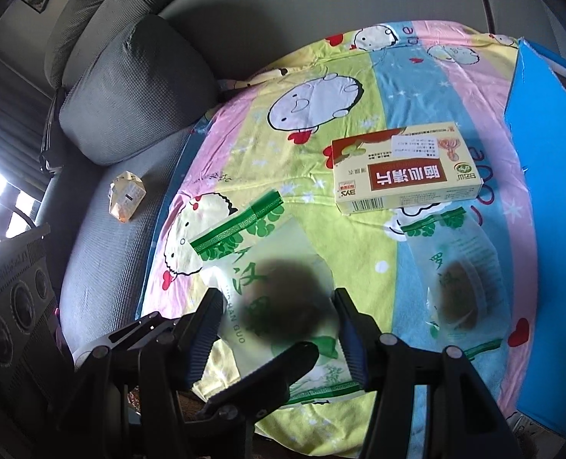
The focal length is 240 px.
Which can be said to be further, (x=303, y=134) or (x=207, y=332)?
(x=303, y=134)

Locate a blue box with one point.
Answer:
[545, 214]

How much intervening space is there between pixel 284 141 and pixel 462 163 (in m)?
0.229

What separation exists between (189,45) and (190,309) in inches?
23.16

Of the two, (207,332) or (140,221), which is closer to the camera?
(207,332)

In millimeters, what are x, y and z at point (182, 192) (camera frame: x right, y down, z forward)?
(-175, -65, 376)

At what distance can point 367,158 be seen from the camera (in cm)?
20.5

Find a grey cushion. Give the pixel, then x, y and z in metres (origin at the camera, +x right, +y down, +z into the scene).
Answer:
(134, 91), at (-0.340, -0.322, 0.392)

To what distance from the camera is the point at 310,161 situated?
0.896 feet

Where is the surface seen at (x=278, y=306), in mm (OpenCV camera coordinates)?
(-2, 37, 108)

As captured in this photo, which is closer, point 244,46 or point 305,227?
point 305,227

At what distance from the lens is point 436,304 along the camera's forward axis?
0.118 m

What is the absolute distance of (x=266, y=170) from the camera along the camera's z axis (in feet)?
0.989

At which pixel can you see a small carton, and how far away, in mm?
(127, 193), 404 mm

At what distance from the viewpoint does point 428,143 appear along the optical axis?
0.181 m

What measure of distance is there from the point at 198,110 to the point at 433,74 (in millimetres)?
500

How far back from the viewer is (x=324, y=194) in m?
0.245

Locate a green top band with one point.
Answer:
(240, 225)

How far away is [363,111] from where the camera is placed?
27.1 cm

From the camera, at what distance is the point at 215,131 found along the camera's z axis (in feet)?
1.423

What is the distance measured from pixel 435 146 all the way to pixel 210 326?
22.8 cm
